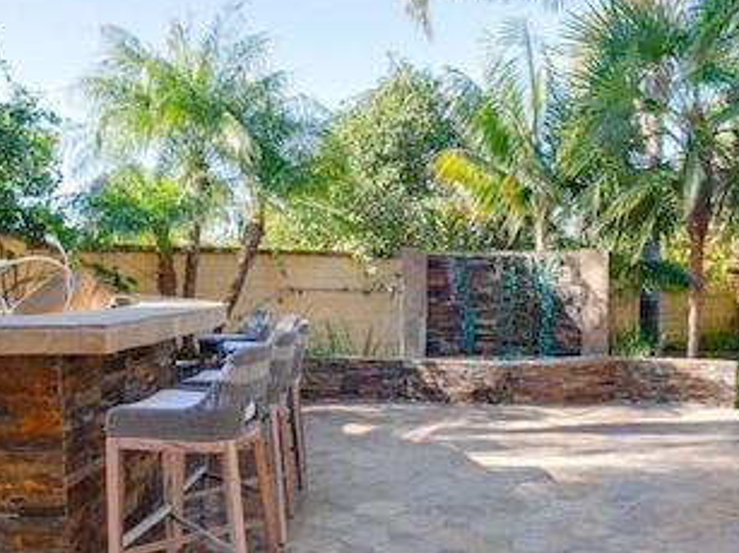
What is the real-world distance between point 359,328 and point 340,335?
31 centimetres

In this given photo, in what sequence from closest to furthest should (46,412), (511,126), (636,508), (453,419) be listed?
1. (46,412)
2. (636,508)
3. (453,419)
4. (511,126)

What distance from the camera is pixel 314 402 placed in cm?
719

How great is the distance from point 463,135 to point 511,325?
337 centimetres

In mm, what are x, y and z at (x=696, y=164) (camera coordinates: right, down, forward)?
(3343, -1140, 6555)

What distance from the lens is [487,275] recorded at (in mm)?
7693

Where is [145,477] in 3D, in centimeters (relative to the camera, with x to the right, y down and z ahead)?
(-116, 106, 362)

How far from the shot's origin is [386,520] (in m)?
3.69

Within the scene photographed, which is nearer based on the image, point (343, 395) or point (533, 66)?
point (343, 395)

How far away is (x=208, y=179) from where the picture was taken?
779cm

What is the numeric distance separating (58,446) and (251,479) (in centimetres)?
191

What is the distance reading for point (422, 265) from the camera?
7595 mm

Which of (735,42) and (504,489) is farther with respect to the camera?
(735,42)

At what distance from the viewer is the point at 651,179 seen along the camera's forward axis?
6913 mm

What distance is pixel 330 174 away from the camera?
316 inches

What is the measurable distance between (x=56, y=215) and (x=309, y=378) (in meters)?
3.49

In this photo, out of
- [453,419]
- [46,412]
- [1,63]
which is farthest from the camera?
[1,63]

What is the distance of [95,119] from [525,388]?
5.75 meters

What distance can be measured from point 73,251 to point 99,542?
5.57 m

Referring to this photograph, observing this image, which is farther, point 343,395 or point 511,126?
point 511,126

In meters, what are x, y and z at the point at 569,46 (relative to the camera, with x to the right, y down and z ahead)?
(2.26, -2.58, 7.29)

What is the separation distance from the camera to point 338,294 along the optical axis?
30.6 feet

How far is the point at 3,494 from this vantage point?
9.17 feet
